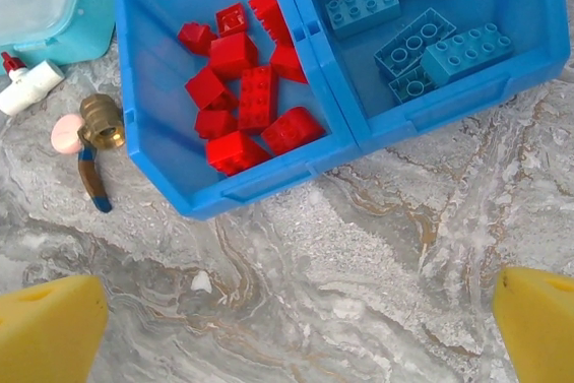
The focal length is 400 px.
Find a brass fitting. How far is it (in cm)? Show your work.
Location: (103, 129)
Edge pixels: (102, 94), (102, 148)
Size in pixels = 148 - 94 = 54 px
Actual size ~ 6.1 cm
Distance = focal length * actual size / size in pixels = 400 * 6.1 / 54 = 45.2 cm
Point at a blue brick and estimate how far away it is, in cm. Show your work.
Location: (480, 48)
Edge pixels: (425, 70), (504, 36)
Size in pixels = sqrt((504 - 425)**2 + (70 - 36)**2) = 86 px
Actual size ~ 6.6 cm
Distance = focal length * actual size / size in pixels = 400 * 6.6 / 86 = 30.7 cm
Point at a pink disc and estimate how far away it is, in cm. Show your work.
Location: (66, 143)
Edge pixels: (65, 154), (68, 115)
Size in pixels = sqrt((68 - 65)**2 + (154 - 115)**2) = 39 px
Actual size ~ 4.6 cm
Distance = focal length * actual size / size in pixels = 400 * 4.6 / 39 = 47.2 cm
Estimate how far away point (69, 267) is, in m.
0.410
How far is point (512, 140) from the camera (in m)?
0.305
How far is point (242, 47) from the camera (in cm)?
38.6
